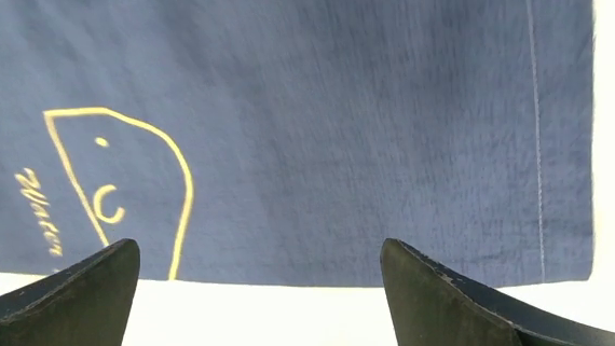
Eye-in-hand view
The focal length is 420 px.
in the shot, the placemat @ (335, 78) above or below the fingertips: above
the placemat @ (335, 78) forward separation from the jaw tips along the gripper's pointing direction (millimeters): 97
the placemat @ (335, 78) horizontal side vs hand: right
